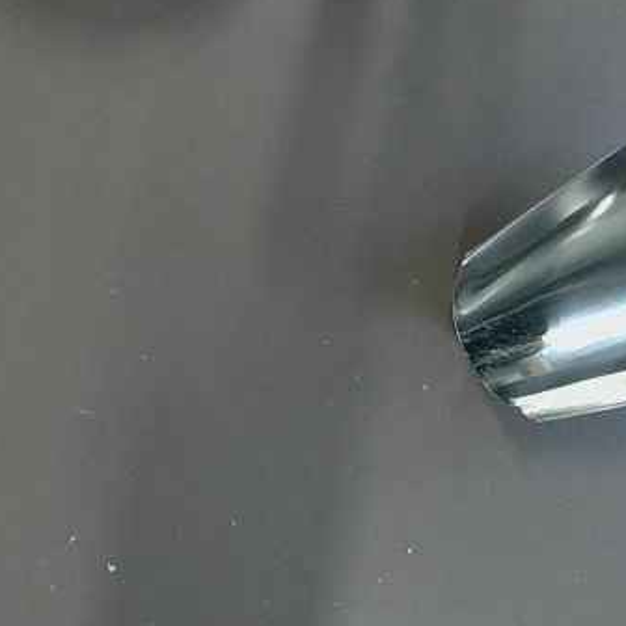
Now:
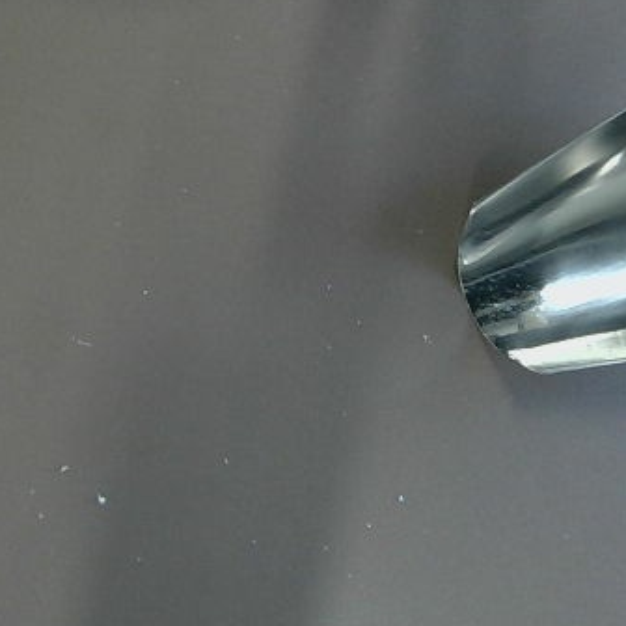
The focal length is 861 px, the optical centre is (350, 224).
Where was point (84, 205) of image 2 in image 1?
[79, 274]
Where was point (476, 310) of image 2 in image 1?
[474, 358]
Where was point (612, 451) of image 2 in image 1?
[617, 492]
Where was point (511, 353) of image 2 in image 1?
[511, 401]
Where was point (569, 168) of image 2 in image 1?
[560, 212]
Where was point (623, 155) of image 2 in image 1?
[613, 197]
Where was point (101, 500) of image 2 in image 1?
[111, 568]
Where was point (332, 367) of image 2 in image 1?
[334, 423]
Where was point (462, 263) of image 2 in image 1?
[459, 313]
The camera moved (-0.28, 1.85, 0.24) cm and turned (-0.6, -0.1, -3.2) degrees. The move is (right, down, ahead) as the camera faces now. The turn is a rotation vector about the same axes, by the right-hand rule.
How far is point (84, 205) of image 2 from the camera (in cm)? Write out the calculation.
In image 1: (79, 274)
Lens distortion: small
With the camera's turn undone = (79, 274) rotated by (0.6, 0.1, 3.2) degrees = (79, 250)
Parallax in y = 250 - 205 = 45 px
Pixels from centre = 250 - 224 = 26 px
Depth = (focal length × move down - pixels from centre × move ahead) / parallax = (861 × 1.85 - 26 × 0.24) / 45 = (1592.85 - 6.24) / 45 = 1586.61 / 45 = 35.3 cm
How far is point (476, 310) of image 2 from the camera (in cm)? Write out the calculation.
In image 1: (474, 358)
Lens distortion: small
With the camera's turn undone = (474, 358) rotated by (0.6, 0.1, 3.2) degrees = (468, 356)
Parallax in y = 356 - 310 = 46 px
Pixels from centre = 356 - 224 = 132 px
Depth = (focal length × move down - pixels from centre × move ahead) / parallax = (861 × 1.85 - 132 × 0.24) / 46 = (1592.85 - 31.68) / 46 = 1561.17 / 46 = 33.9 cm
